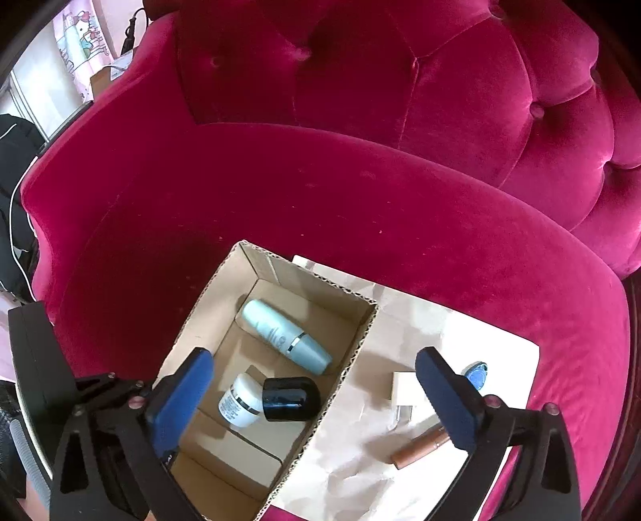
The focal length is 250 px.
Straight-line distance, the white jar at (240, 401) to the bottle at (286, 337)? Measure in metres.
0.06
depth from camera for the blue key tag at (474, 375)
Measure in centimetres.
19
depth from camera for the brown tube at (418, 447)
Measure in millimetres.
162
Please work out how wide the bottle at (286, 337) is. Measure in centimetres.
3
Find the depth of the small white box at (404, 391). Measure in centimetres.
17
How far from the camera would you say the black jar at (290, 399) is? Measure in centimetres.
16
